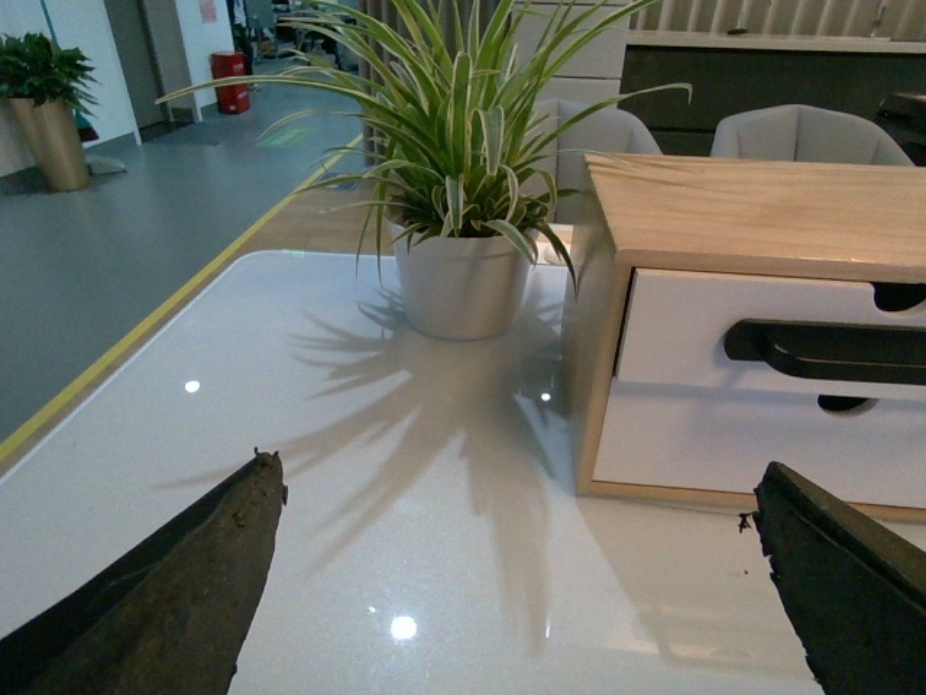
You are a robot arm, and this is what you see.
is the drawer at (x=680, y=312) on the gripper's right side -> yep
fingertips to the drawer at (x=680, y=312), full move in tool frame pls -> right: 12.3 centimetres / down: 8.1 centimetres / forward: 23.6 centimetres
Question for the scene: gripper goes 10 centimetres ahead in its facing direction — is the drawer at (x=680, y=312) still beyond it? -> yep
